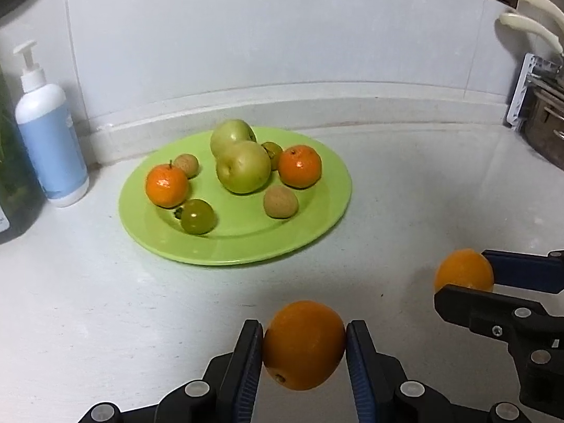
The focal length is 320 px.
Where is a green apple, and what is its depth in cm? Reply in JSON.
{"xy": [242, 169], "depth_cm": 27.0}
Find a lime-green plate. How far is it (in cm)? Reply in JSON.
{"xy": [245, 235], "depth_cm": 25.5}
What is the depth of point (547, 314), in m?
0.097
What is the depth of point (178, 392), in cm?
7.6
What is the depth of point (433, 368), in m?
0.186
